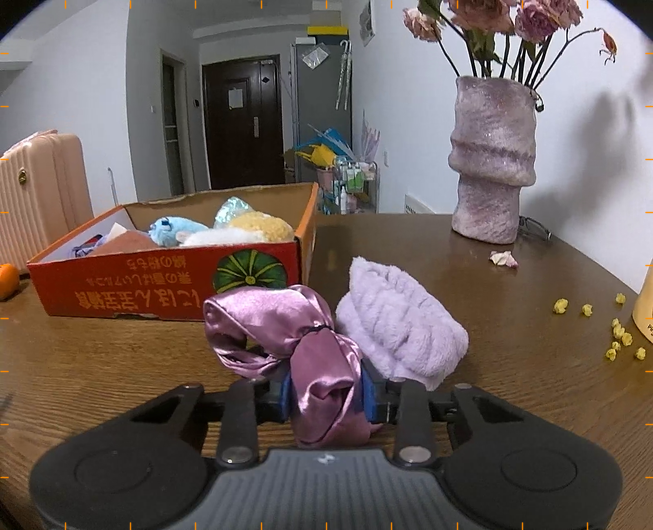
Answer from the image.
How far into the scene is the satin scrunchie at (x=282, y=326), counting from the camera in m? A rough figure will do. 0.15 m.
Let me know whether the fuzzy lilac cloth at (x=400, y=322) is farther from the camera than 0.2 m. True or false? False.
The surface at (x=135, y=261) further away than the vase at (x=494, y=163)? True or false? False.
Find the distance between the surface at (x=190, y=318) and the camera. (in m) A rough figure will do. 0.24 m.
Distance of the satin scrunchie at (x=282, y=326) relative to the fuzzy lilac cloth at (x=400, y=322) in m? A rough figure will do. 0.06 m.
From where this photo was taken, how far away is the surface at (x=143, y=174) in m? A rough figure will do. 2.32 m.
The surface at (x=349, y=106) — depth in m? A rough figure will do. 2.47 m.
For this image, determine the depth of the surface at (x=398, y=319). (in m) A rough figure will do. 0.14 m.
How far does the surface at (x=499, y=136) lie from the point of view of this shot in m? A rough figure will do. 0.31 m.
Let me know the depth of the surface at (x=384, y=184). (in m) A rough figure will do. 1.74 m.
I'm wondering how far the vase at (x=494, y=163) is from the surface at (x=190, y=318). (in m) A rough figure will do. 0.40 m.
